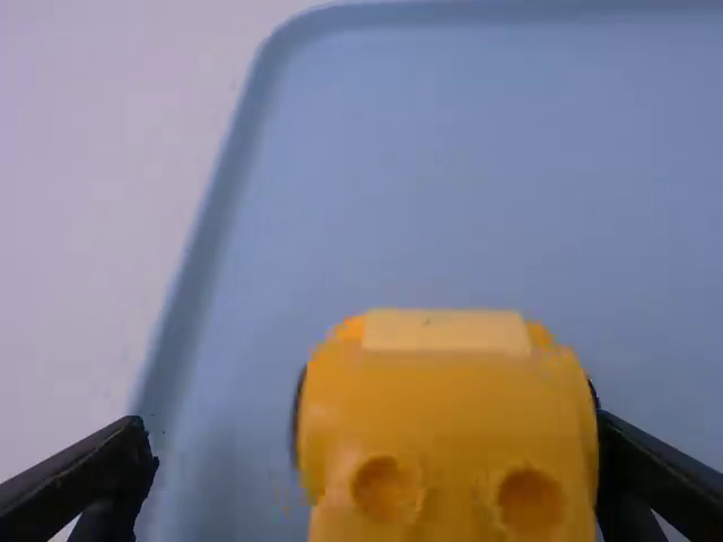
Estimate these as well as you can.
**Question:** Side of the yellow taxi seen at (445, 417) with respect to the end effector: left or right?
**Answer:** right

